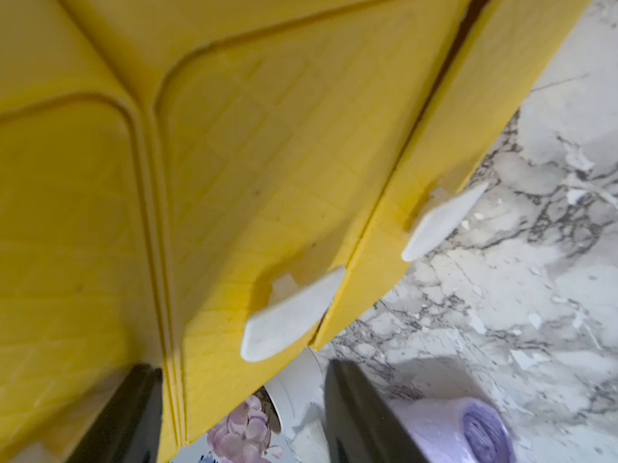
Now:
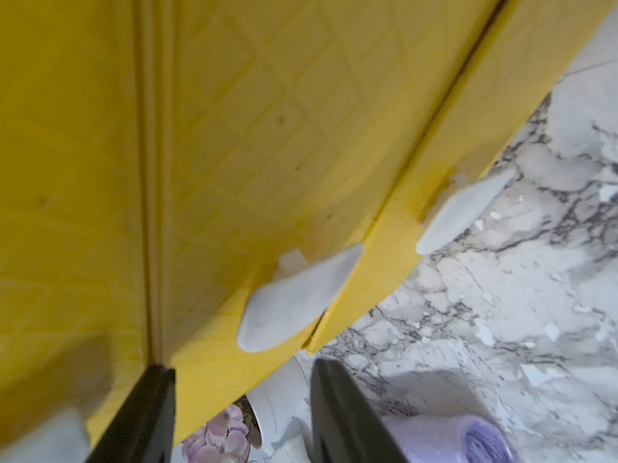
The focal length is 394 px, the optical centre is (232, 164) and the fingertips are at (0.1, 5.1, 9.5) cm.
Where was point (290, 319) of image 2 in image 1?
[287, 332]
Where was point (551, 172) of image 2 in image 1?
[524, 178]
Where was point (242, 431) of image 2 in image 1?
[262, 418]
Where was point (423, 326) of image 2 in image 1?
[422, 317]
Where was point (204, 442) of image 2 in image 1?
[227, 431]
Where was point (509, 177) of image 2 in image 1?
[487, 183]
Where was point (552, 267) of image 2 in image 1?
[531, 263]
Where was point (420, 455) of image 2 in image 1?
[424, 435]
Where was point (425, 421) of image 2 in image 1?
[428, 404]
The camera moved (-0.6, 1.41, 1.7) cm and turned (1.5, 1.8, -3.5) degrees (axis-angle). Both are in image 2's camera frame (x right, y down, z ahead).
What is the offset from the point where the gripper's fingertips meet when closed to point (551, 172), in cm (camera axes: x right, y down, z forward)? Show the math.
In image 1: (524, 178)
Lens distortion: small
Without the rotation = (524, 178) rotated by (-1.5, -1.8, 3.5) degrees = (504, 205)
Parallax in x = 504 - 551 = -47 px
Pixels from centre = 504 - 232 = 272 px
Depth = (focal length * move right - pixels from centre * move ahead) / parallax = (394 * (-0.6) - 272 * 1.7) / (-47) = (-236.4 - 462.4) / (-47) = -698.8 / (-47) = 14.9 cm
Right of the camera = (x - centre x) * depth / focal length = (551 - 232) * 14.9 / 394 = 12.1 cm
Down from the camera = (y - centre y) * depth / focal length = (172 - 164) * 14.9 / 394 = 0.3 cm
Offset = (right, down, depth) - fingertips = (12.1, 0.3, 14.9) - (0.1, 5.1, 9.5) = (12.0, -4.8, 5.4) cm
Between the fingers? no
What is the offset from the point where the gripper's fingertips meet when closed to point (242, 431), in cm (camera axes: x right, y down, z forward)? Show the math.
In image 1: (262, 418)
Lens distortion: small
Without the rotation = (262, 418) rotated by (-1.5, -1.8, 3.5) degrees = (234, 434)
Parallax in x = 234 - 242 = -8 px, too small to triangulate
Depth by eye ≈ 30.7 cm
Right of the camera ≈ 0.8 cm
Down from the camera ≈ 19.5 cm
Offset = (right, down, depth) - fingertips = (0.8, 19.5, 30.7) - (0.1, 5.1, 9.5) = (0.7, 14.4, 21.2) cm
Between the fingers? no
